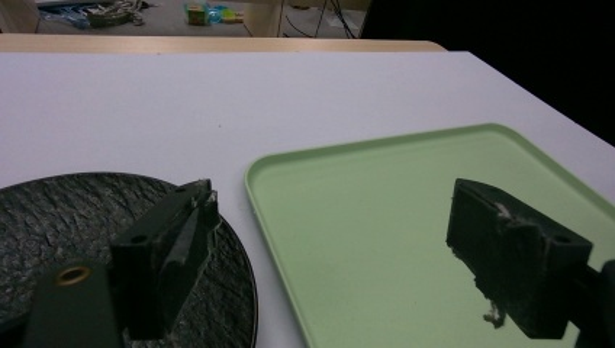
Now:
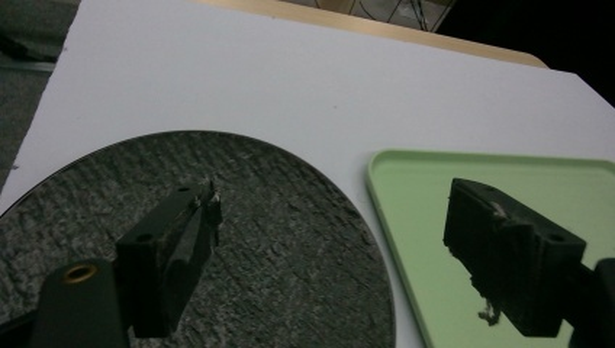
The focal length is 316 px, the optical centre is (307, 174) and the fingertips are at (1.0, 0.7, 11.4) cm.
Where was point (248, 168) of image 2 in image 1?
[113, 202]
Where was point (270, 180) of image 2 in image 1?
[137, 209]
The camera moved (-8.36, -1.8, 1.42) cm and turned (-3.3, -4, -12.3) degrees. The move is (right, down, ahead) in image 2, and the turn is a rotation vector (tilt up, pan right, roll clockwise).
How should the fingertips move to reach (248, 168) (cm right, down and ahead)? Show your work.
Same point in image 1: (113, 202)
Lens distortion: small
Without the rotation = (113, 202) rotated by (3.3, 4, 12.3) degrees = (142, 145)
Shift in x = 142 − 248 = -106 px
Pixels from centre = 142 − 307 = -165 px
Depth = (focal length × move right − pixels from centre × move ahead) / shift = (316 × (-8.36) − (-165) × 1.42) / (-106) = (-2641.76 − (-234.3)) / (-106) = -2407.46 / (-106) = 22.7 cm
Right of the camera = (x − centre x) × depth / focal length = (248 − 307) × 22.7 / 316 = -4.2 cm
Down from the camera = (y − centre y) × depth / focal length = (168 − 174) × 22.7 / 316 = -0.4 cm
Offset = (right, down, depth) − fingertips = (-4.2, -0.4, 22.7) − (1.0, 0.7, 11.4) = (-5.2, -1.1, 11.3) cm
Would the fingertips close on that exact spot? no
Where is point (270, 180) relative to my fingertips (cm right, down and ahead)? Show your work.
Same point in image 1: (137, 209)
Lens distortion: small
Without the rotation = (137, 209) rotated by (3.3, 4, 12.3) degrees = (163, 157)
Shift in x = 163 − 270 = -107 px
Pixels from centre = 163 − 307 = -144 px
Depth = (focal length × move right − pixels from centre × move ahead) / shift = (316 × (-8.36) − (-144) × 1.42) / (-107) = (-2641.76 − (-204.48)) / (-107) = -2437.28 / (-107) = 22.8 cm
Right of the camera = (x − centre x) × depth / focal length = (270 − 307) × 22.8 / 316 = -2.7 cm
Down from the camera = (y − centre y) × depth / focal length = (180 − 174) × 22.8 / 316 = 0.4 cm
Offset = (right, down, depth) − fingertips = (-2.7, 0.4, 22.8) − (1.0, 0.7, 11.4) = (-3.7, -0.3, 11.4) cm
Would the fingertips close on that exact spot? no
